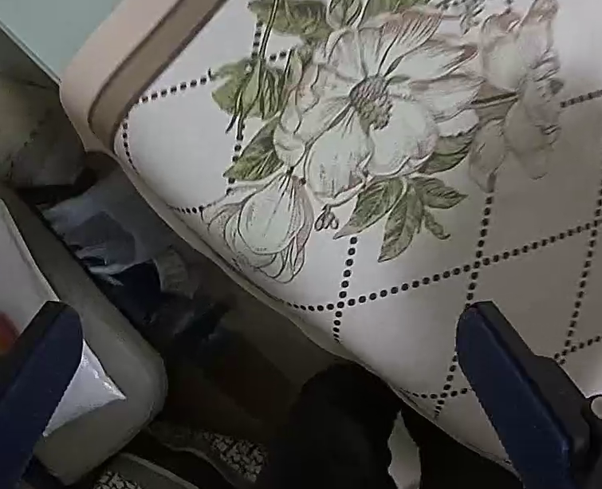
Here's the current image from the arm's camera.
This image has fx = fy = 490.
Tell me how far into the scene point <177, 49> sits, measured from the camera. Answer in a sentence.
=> That's 8.5 in.
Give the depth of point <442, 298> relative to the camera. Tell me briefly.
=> Approximately 8.5 in.
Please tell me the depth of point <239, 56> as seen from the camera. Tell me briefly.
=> Roughly 8.4 in.
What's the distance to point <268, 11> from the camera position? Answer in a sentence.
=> It's roughly 8.2 in from the lens.
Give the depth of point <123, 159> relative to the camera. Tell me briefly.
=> Depth: 9.3 in.
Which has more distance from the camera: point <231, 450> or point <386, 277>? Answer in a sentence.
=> Point <231, 450> lies farther out.
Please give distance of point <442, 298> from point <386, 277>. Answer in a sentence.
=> My estimate is 1.1 in.
